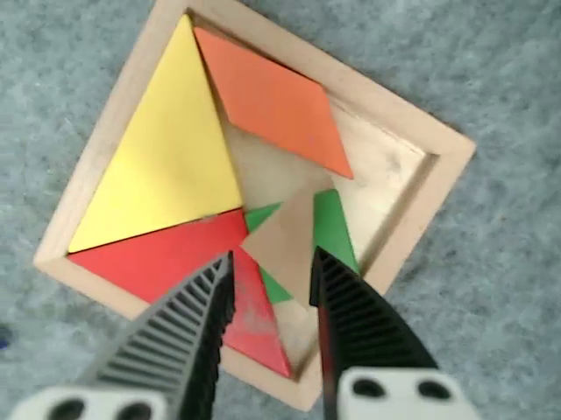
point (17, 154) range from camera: 6.0 in
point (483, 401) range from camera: 6.2 in
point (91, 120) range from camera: 5.8 in
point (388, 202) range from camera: 5.7 in
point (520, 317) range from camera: 5.9 in
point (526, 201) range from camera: 5.6 in
